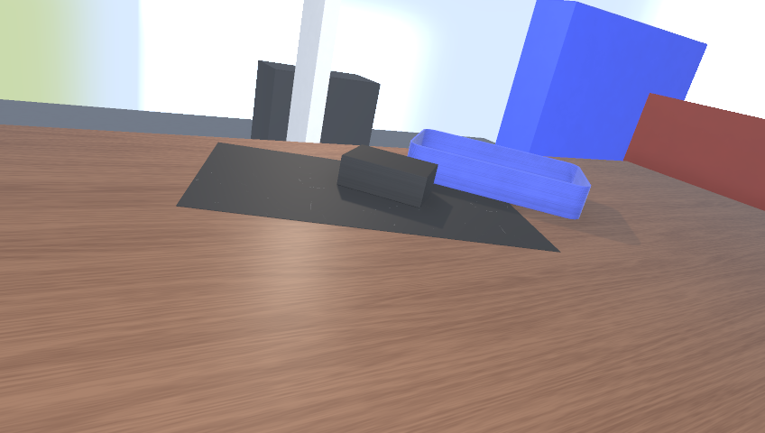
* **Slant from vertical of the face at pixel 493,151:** 0°
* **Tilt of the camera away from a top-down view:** 69°
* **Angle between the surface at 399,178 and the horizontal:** 90°
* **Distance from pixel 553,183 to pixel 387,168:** 27.9 cm
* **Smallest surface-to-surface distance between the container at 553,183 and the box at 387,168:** 5.0 cm
